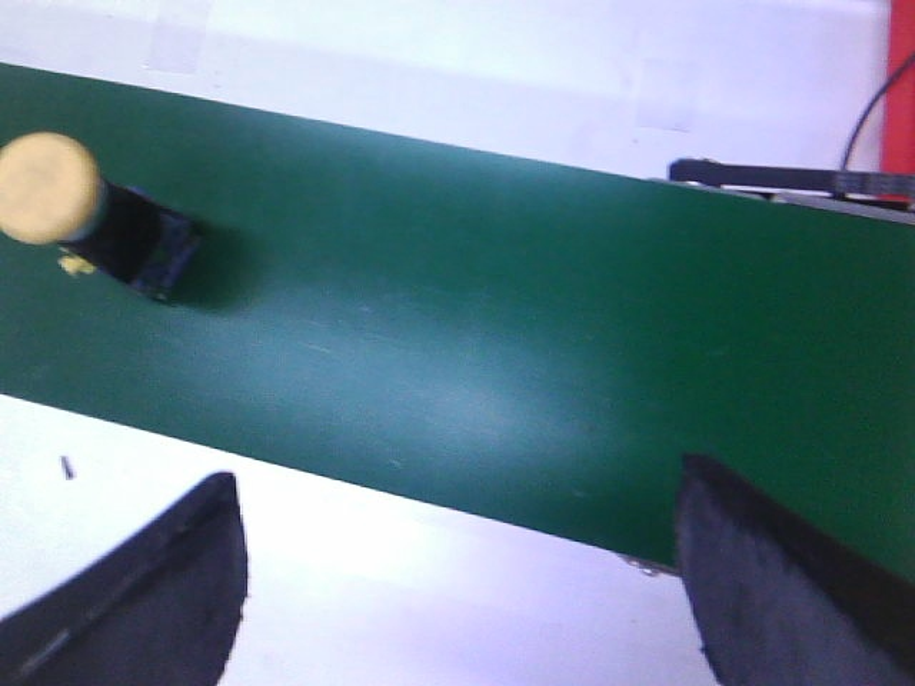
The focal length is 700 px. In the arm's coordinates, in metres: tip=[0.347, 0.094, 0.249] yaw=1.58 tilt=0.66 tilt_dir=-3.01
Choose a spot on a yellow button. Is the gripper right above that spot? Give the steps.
Yellow button: pixel (49, 175)
Going straight down, the gripper lands at: (513, 530)
Gap right in the picture ~ -0.136 m
Gap up in the picture ~ 0.110 m
Picture right, in the arm's axes = (cos(yaw), sin(yaw)) = (cos(1.58), sin(1.58)) = (-0.009, 1.000)
Picture up, in the arm's axes = (-sin(yaw), cos(yaw)) = (-1.000, -0.009)
Move = gap right * picture right + gap up * picture up = -0.136 * (-0.009, 1.000) + 0.110 * (-1.000, -0.009) = (-0.109, -0.137) m
New position = tip + move = (0.347, 0.094) + (-0.109, -0.137) = (0.238, -0.043) m
Length of the move = sqrt((-0.109)**2 + (-0.137)**2) = 0.175 m
Lined up (within 0.02 m)? 0.175 >= 0.02, so no
